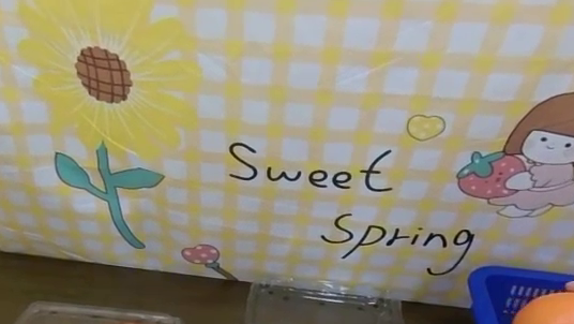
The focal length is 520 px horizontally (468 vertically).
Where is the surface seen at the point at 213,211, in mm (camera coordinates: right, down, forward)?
(-81, 60, 566)

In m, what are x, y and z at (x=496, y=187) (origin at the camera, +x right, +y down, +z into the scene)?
(0.199, 0.030, 0.533)

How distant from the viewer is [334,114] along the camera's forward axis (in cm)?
48.2

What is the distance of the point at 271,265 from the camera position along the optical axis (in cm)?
63.0

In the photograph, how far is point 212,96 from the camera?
481 millimetres

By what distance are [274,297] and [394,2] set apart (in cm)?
38.5

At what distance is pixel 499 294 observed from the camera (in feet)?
1.809

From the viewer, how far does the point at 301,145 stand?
504mm

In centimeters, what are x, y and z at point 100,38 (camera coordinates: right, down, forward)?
(-16.5, -11.9, 46.5)

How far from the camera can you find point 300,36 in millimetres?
443

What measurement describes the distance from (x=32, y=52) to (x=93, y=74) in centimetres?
6.9

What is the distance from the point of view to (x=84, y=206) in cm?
58.9

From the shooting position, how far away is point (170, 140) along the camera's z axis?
514 millimetres

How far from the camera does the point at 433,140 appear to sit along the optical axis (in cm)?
49.7
